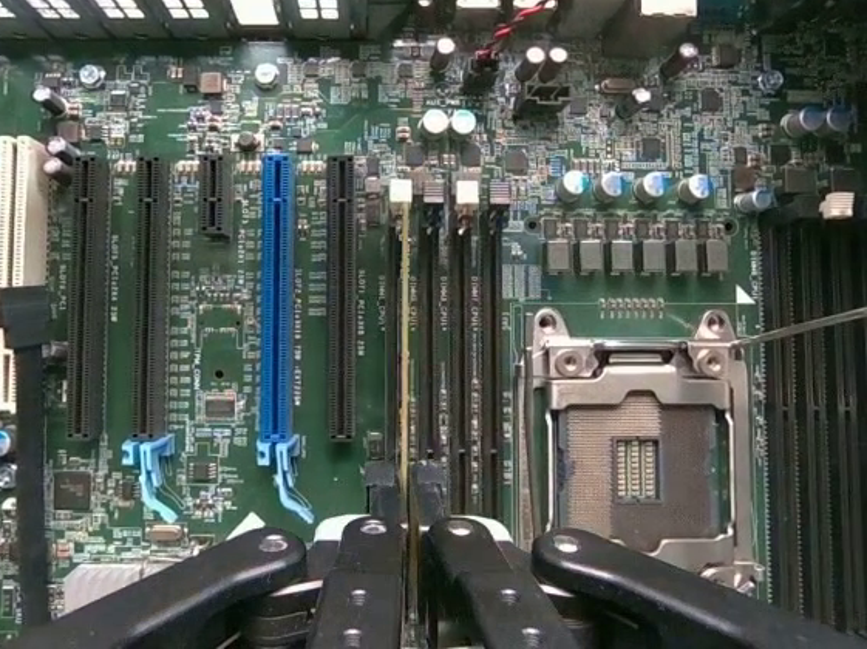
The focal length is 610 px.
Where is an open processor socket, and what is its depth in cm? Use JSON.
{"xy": [634, 448], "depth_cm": 19.6}
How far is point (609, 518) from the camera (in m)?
0.19
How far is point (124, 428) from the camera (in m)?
0.20
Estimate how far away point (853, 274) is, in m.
0.20
